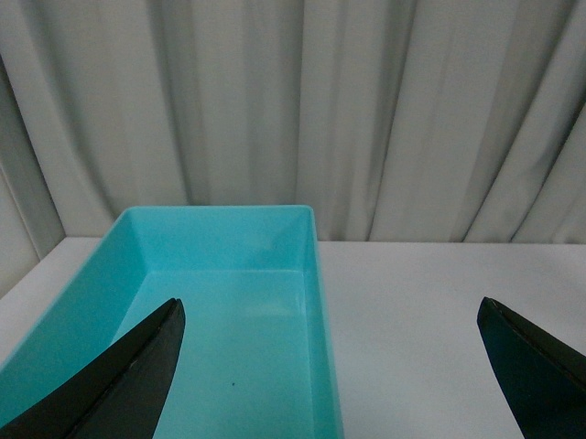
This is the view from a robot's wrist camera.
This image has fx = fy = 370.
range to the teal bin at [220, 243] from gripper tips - 40.4 centimetres
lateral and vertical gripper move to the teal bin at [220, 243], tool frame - 10.6 centimetres left, 19.8 centimetres down
